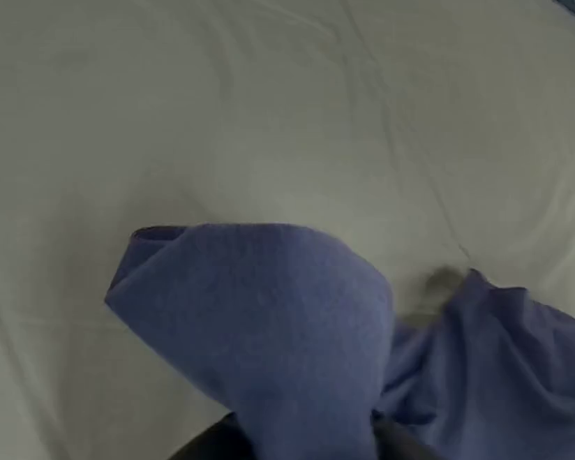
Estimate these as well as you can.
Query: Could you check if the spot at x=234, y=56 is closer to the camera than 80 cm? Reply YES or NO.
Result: YES
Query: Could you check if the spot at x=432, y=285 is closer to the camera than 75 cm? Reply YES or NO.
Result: YES
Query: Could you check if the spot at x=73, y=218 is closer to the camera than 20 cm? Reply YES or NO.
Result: NO
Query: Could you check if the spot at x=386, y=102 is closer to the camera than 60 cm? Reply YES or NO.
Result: YES
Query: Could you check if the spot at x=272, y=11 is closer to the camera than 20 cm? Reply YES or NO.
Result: NO
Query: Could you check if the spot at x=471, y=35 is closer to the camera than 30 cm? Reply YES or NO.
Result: NO
